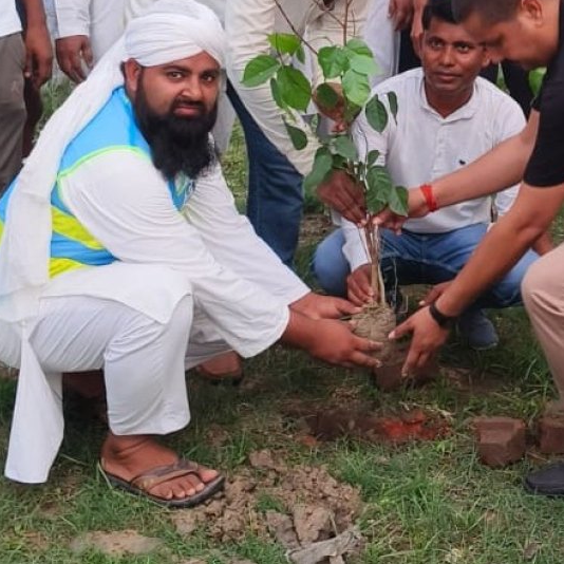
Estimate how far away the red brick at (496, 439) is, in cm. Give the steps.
Opposite edges: (474, 441), (527, 441)
Actual size ≈ 16.0 cm
Apparent size = 527 − 474 = 53 px
Focal length ≈ 1290 px
Distance = focal length × actual size ÷ apparent size = 1290 × 16.0 ÷ 53 = 389.4 cm
